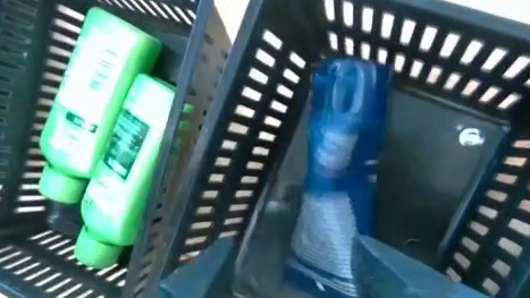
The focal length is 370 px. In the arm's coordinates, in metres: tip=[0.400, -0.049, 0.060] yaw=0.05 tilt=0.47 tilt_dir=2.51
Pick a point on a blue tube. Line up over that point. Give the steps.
Blue tube: pixel (334, 172)
Going straight down, the gripper lands at: (332, 236)
Error right in the image ≈ 0.002 m
Error up in the image ≈ 0.026 m
Image right, in the arm's axes = (cos(yaw), sin(yaw)) = (cos(0.05), sin(0.05)) = (0.999, 0.050)
Image up, in the arm's axes = (-sin(yaw), cos(yaw)) = (-0.050, 0.999)
Move = error right · image right + error up · image up = 0.002 · (0.999, 0.050) + 0.026 · (-0.050, 0.999) = (0.001, 0.026) m
Target = tip + move = (0.400, -0.049) + (0.001, 0.026) = (0.401, -0.023) m
Distance to move = √(0.001² + 0.026²) = 0.026 m
Lined up before the move (within 0.02 m)? 0.026 ≥ 0.02, so no
